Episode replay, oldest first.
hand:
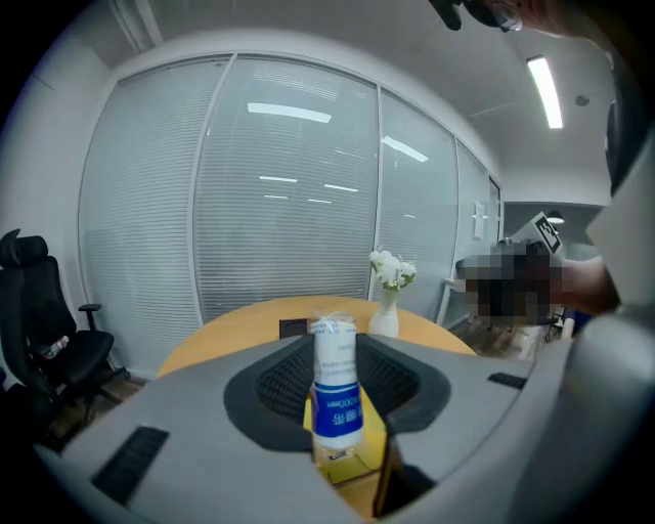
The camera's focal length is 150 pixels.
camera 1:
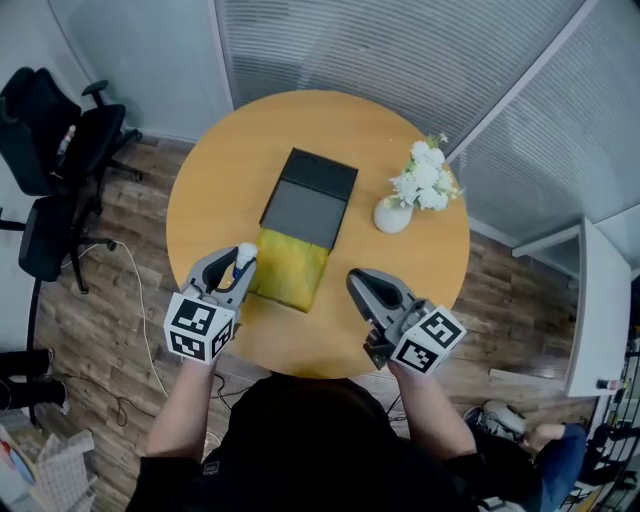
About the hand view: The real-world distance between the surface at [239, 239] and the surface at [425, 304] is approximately 65.5 in.
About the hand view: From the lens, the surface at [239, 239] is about 29.9 in away.
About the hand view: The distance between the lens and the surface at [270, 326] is 21.9 in.
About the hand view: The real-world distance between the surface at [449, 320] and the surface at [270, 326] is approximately 80.9 in.
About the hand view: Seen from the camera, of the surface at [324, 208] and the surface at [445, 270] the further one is the surface at [445, 270].
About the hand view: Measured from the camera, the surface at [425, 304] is 54.3 in away.
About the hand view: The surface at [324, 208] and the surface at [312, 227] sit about 5.4 in from each other.
